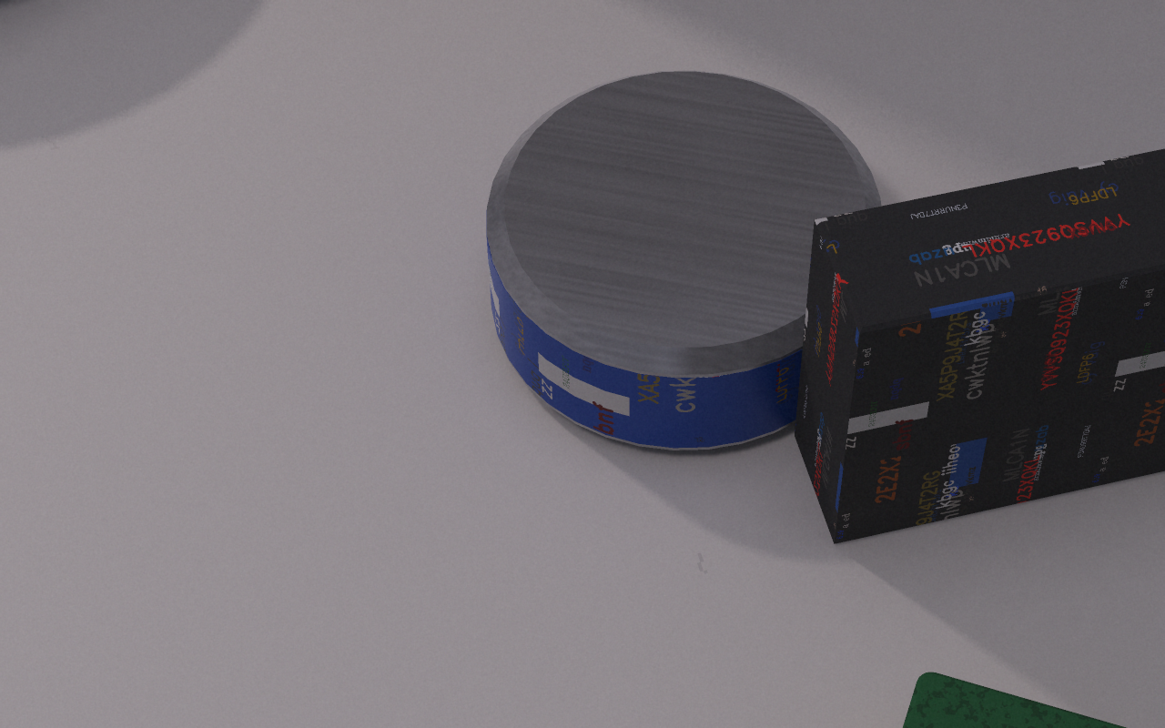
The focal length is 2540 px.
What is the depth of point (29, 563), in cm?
53.1
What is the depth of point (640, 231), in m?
0.537
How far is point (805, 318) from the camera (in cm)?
51.3
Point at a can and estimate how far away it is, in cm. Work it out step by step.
Position in the image: (666, 254)
Edge pixels: (592, 430), (733, 75)
Apparent size = √((733 − 592)² + (430 − 75)²) = 382 px
Actual size ≈ 8.7 cm
Depth = focal length × actual size / apparent size = 2540 × 8.7 / 382 = 57.8 cm
